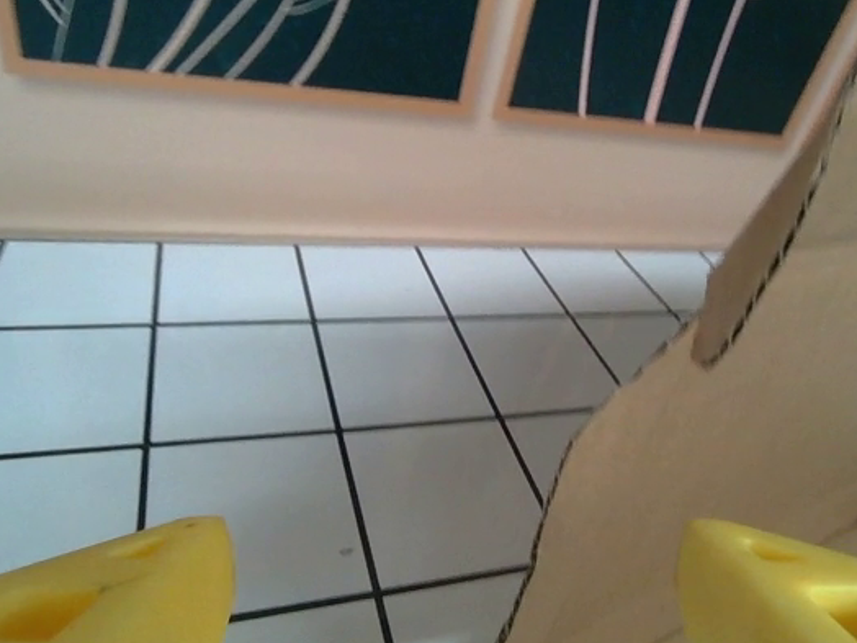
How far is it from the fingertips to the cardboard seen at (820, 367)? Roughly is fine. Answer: Roughly 148 millimetres.
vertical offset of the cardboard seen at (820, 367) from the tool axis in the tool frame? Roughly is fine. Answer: 27 millimetres down.
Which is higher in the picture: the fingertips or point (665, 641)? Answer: The fingertips.
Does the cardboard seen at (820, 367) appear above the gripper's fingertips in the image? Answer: Yes.
